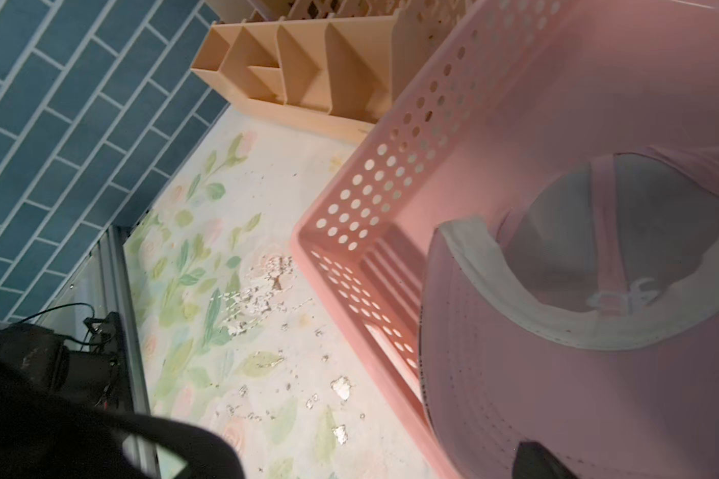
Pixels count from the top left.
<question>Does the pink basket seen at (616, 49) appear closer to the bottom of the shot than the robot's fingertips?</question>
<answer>No.</answer>
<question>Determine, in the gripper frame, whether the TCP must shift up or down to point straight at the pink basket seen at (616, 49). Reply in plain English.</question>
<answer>In the gripper's frame, the vertical direction toward the pink basket seen at (616, 49) is up.</answer>
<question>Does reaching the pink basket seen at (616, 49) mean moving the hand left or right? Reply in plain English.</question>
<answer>For alignment with the pink basket seen at (616, 49), the direction of travel is right.</answer>
